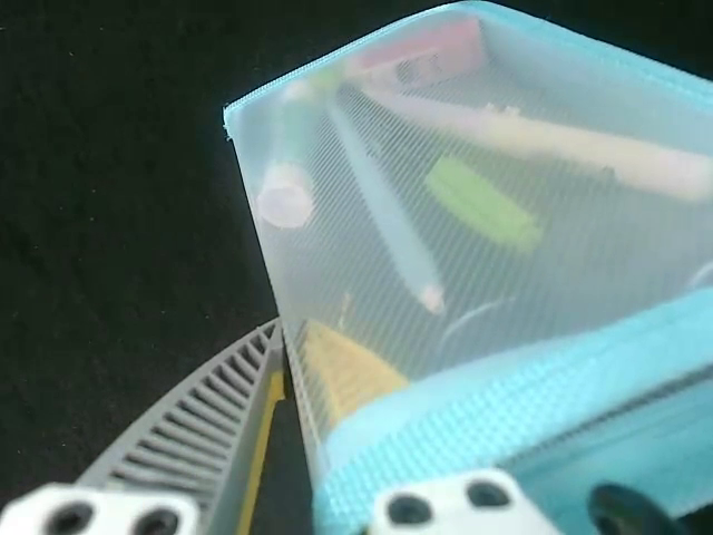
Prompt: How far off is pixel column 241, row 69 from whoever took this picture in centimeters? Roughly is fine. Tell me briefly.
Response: Looks like 30 cm.

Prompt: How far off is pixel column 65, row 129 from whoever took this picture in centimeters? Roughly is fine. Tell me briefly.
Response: Looks like 31 cm.

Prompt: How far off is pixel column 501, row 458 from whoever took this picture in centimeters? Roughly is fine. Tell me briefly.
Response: Looks like 8 cm.

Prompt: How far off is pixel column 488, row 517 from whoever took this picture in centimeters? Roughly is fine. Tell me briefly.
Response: Looks like 7 cm.

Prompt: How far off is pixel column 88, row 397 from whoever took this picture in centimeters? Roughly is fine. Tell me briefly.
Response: Looks like 30 cm.

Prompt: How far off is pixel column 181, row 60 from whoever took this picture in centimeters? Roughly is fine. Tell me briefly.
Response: Looks like 30 cm.

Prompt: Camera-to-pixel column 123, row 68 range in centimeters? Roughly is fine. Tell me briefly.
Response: About 31 cm.

